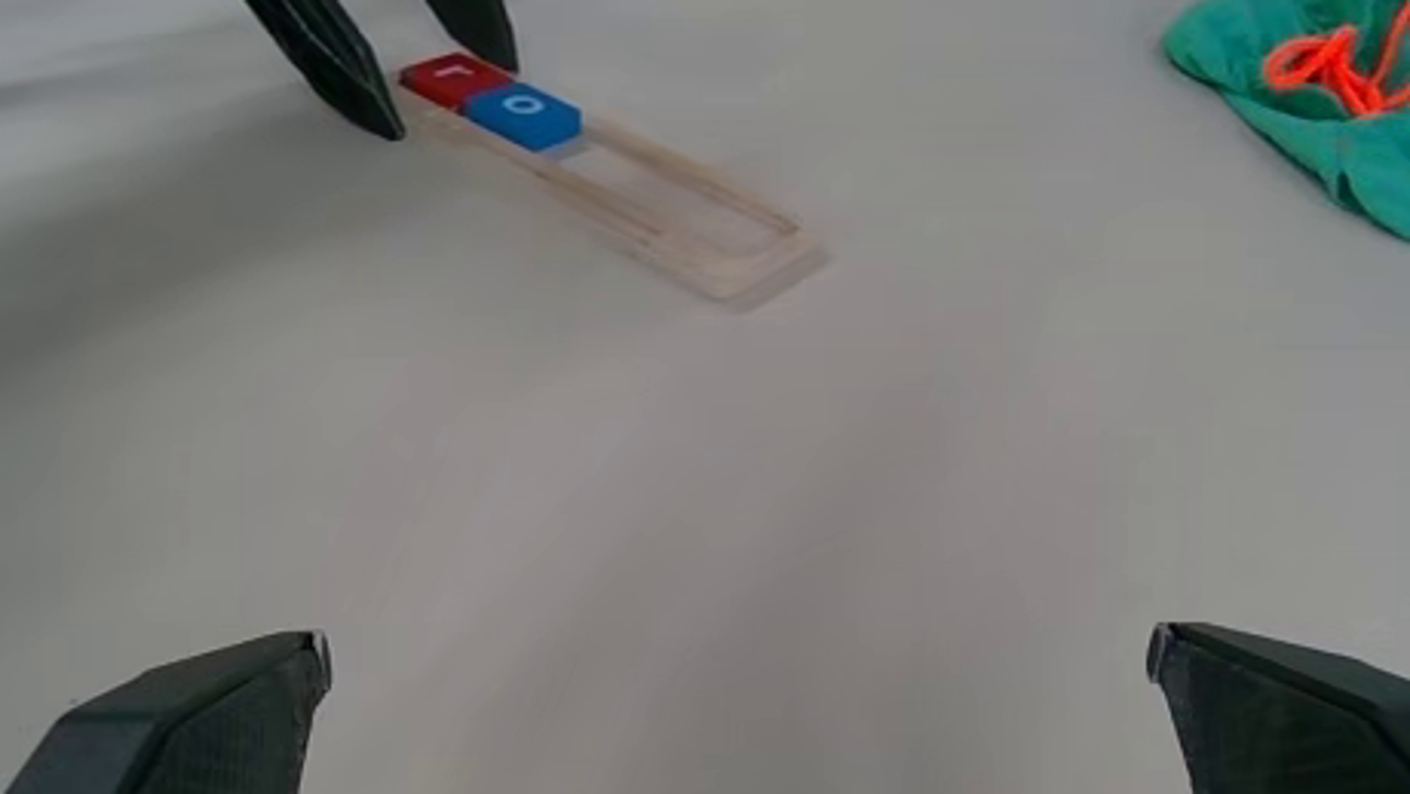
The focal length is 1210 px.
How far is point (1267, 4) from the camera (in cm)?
57.0
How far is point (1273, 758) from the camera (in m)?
0.08
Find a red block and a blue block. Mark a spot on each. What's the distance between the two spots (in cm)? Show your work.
Red block: at (449, 81), depth ≈ 45.4 cm
Blue block: at (516, 111), depth ≈ 44.4 cm
Difference in the image plane ≈ 3.1 cm
Depth difference = 45.4 - 44.4 = 1.0 cm
Straight-line distance = √(difference in the image plane² + depth difference²) = √(3.1² + 1.0²) = 3.3 cm
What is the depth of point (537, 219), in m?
0.41
